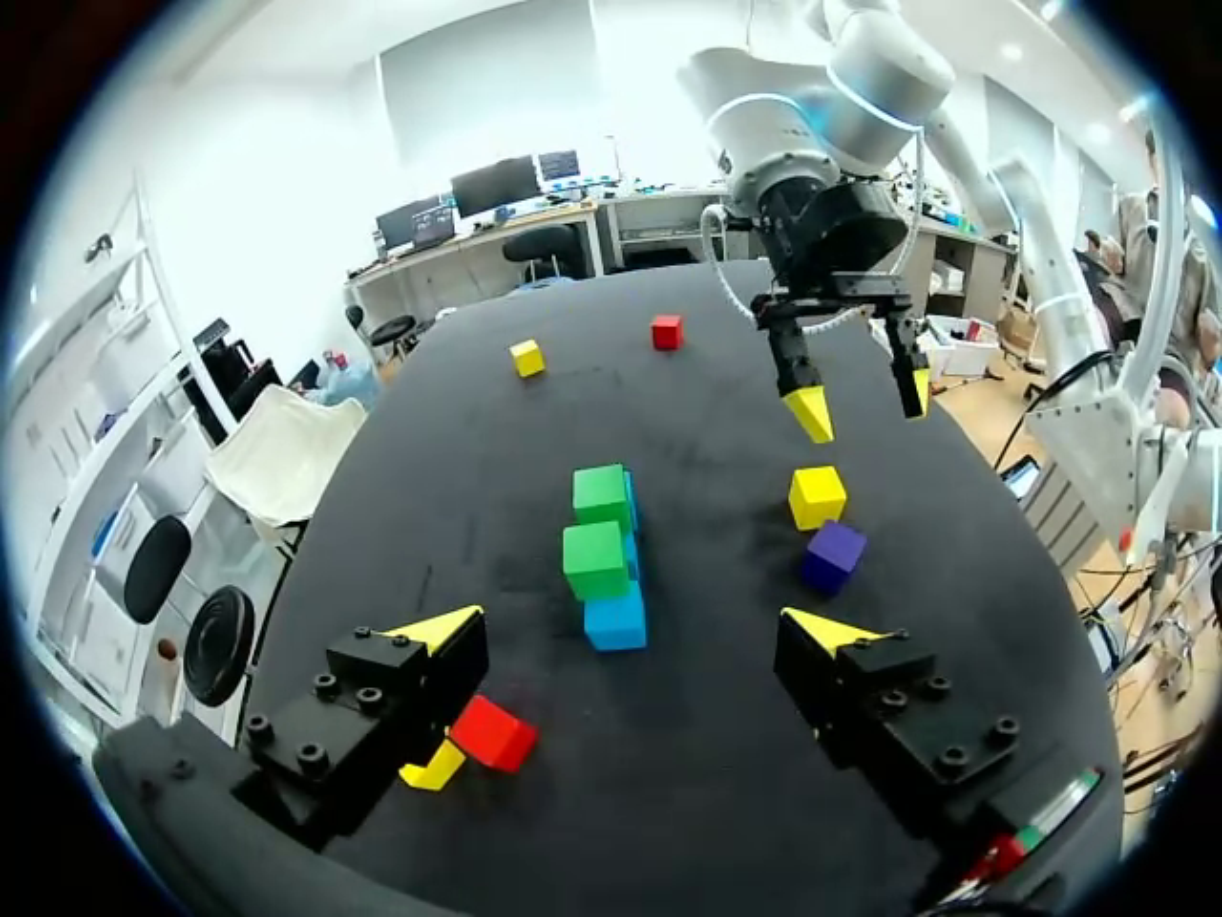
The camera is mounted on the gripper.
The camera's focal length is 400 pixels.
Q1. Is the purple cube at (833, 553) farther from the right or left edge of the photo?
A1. left

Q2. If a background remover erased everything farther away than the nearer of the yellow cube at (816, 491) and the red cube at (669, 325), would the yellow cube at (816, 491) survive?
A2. yes

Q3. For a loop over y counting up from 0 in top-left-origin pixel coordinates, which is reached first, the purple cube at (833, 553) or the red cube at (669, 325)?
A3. the red cube

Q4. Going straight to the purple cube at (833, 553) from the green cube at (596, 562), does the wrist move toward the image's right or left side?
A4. right

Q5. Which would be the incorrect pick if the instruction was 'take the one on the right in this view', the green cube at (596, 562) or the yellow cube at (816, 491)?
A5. the green cube

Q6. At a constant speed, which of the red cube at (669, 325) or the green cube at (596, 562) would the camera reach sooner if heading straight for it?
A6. the green cube

